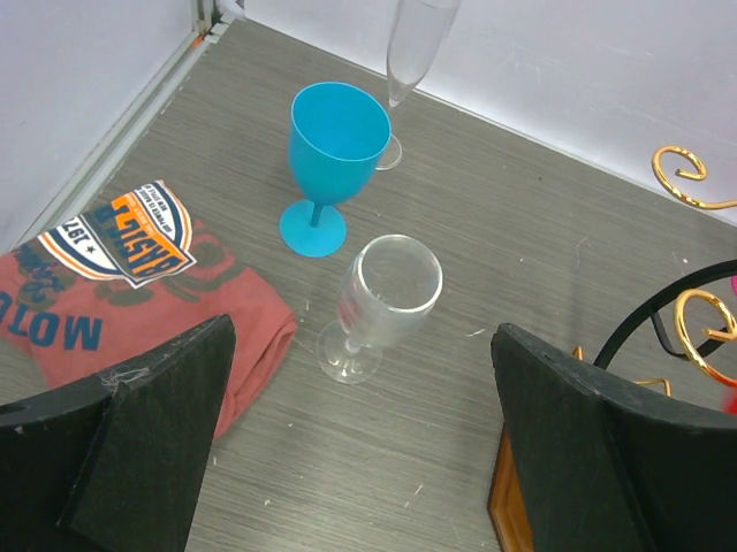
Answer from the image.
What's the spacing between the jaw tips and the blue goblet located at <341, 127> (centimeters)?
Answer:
30.1
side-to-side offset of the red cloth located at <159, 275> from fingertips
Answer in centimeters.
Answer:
left by 18.5
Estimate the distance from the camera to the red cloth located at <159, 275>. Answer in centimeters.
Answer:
40.1
